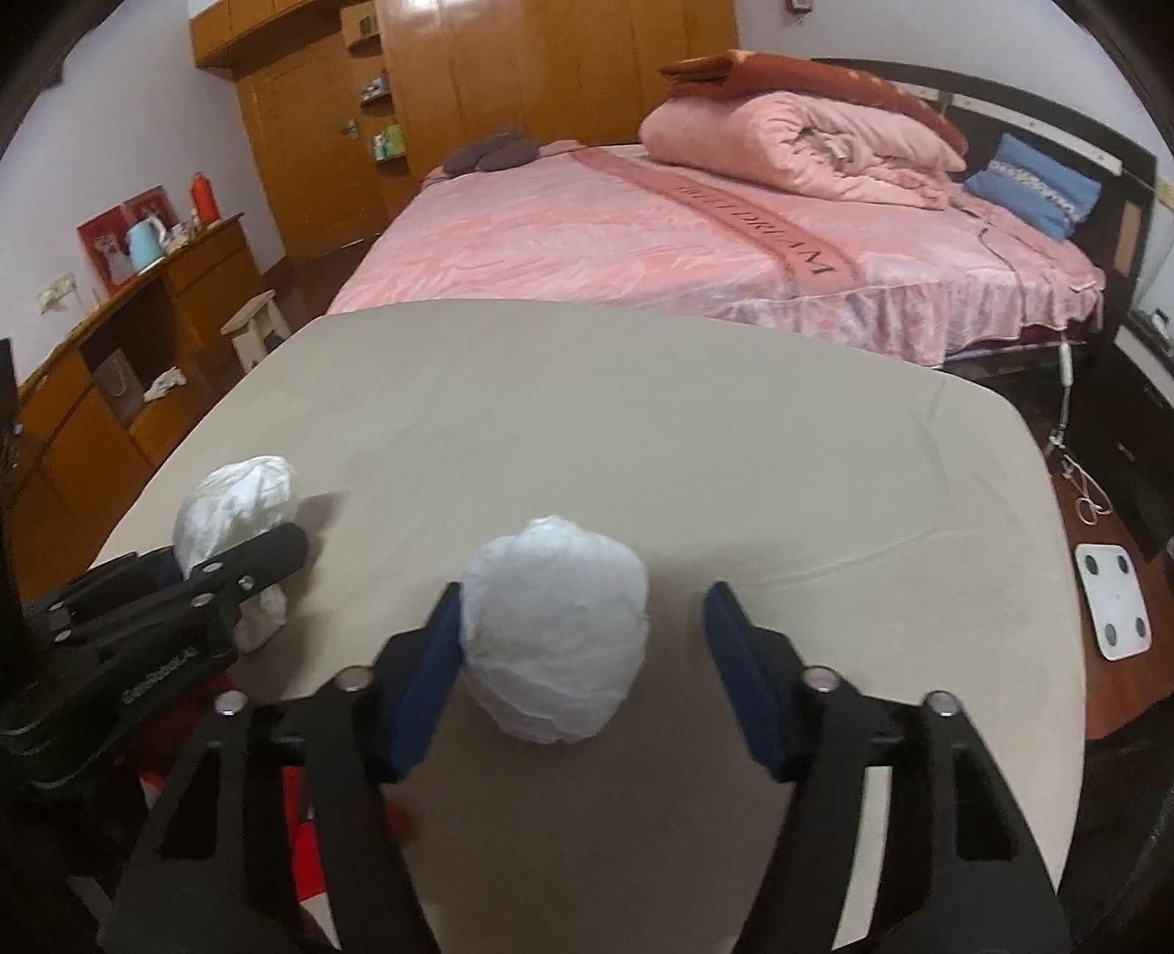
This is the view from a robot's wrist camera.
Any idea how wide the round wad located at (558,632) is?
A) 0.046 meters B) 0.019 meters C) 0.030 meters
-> A) 0.046 meters
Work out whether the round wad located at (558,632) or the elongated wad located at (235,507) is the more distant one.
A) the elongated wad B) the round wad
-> A) the elongated wad
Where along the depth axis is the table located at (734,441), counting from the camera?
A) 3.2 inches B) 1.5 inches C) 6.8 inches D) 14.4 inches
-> C) 6.8 inches
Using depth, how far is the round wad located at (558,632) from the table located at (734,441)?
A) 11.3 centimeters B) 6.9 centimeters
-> A) 11.3 centimeters
